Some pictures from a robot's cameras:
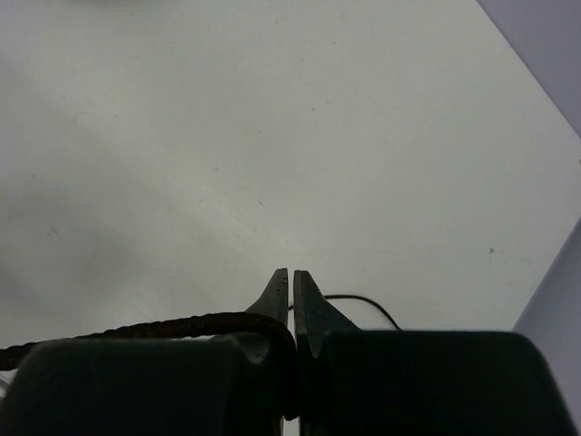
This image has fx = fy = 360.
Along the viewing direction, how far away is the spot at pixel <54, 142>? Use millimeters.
349 mm
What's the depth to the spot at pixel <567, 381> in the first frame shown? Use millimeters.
466 mm
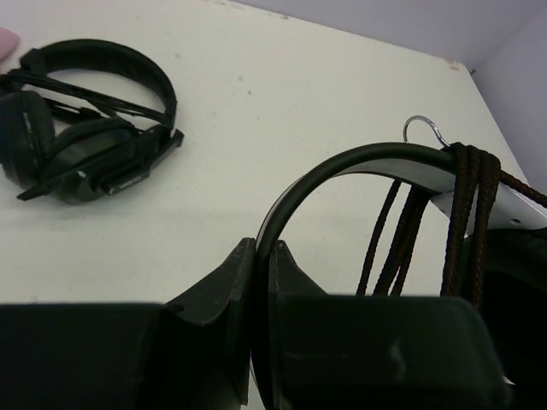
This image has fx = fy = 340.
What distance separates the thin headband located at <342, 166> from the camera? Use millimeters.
138 mm
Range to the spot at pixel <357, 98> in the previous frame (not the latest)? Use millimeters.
447 mm
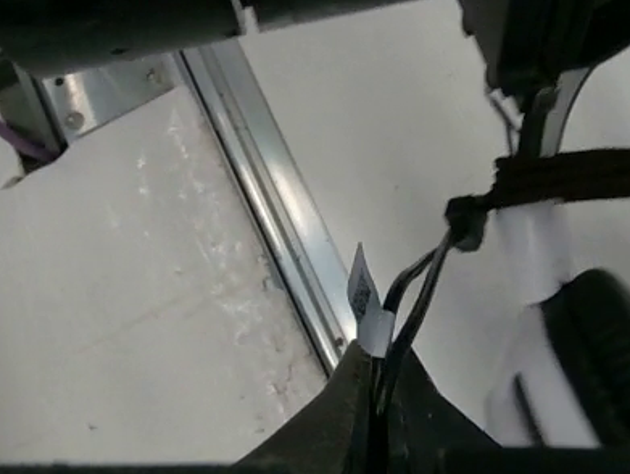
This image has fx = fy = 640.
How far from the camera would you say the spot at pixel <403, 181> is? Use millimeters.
390 mm
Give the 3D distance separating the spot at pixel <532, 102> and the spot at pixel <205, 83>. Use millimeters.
303 mm
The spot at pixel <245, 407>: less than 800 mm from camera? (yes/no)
yes
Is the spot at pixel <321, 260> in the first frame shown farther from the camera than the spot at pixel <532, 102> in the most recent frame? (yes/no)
yes
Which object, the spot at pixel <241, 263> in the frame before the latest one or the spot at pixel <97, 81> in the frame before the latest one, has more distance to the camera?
the spot at pixel <97, 81> in the frame before the latest one
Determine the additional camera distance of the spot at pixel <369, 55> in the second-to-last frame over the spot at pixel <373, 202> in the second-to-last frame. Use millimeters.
172 mm
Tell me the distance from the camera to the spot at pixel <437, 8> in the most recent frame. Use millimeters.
394 mm
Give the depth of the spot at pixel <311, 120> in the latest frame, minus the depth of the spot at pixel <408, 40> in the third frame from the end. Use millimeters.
-65 mm
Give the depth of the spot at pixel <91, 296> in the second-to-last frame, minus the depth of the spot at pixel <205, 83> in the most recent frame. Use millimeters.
-138 mm
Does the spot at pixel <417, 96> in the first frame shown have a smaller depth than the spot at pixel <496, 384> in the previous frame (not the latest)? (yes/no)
no
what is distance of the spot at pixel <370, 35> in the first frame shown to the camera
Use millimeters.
454 mm
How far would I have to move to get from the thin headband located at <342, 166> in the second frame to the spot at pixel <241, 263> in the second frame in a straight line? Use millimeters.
59 mm
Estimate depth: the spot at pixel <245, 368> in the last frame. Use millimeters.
397 mm
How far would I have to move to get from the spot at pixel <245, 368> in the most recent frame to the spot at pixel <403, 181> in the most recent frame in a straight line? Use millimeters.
151 mm
